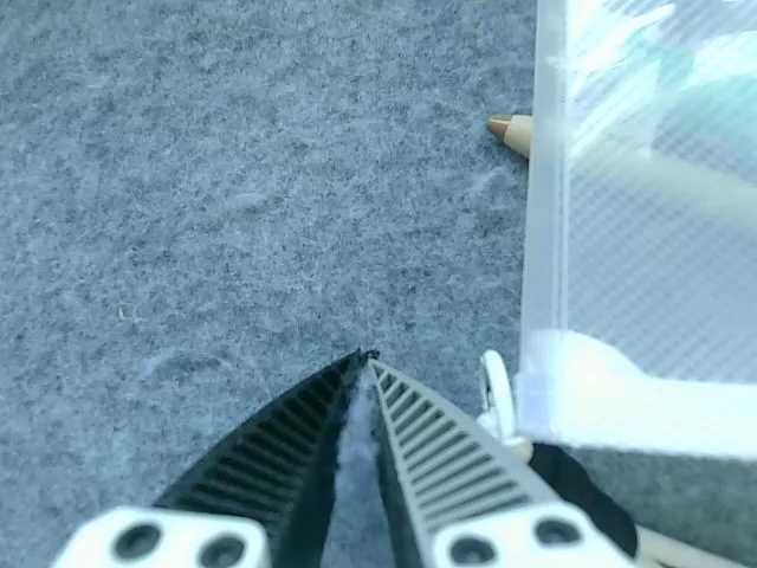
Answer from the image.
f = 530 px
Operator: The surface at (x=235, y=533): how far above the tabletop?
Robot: 6.6 cm
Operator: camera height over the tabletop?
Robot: 13.6 cm
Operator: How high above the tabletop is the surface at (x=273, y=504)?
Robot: 5.3 cm
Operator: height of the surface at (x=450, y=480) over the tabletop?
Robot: 4.3 cm
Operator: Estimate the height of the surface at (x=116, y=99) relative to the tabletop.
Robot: 0.0 cm
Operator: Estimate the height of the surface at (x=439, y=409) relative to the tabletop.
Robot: 2.8 cm
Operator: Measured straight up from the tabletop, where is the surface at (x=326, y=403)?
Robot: 2.6 cm
